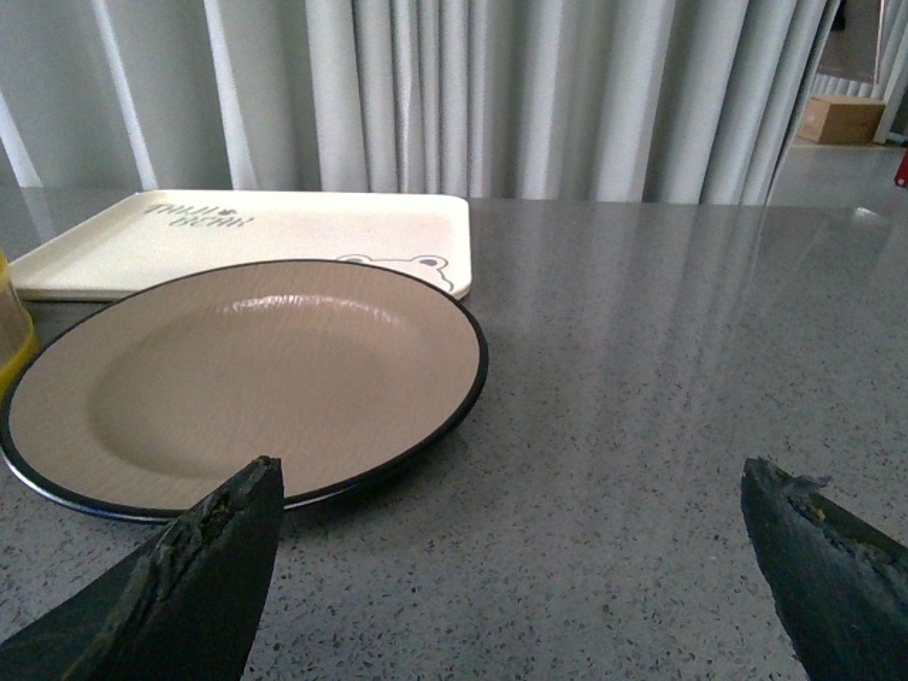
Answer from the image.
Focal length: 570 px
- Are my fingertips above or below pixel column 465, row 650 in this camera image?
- Above.
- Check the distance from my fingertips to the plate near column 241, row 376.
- 253mm.
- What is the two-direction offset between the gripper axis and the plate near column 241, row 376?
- 129mm left / 104mm down.
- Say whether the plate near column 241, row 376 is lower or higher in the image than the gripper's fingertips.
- Higher.
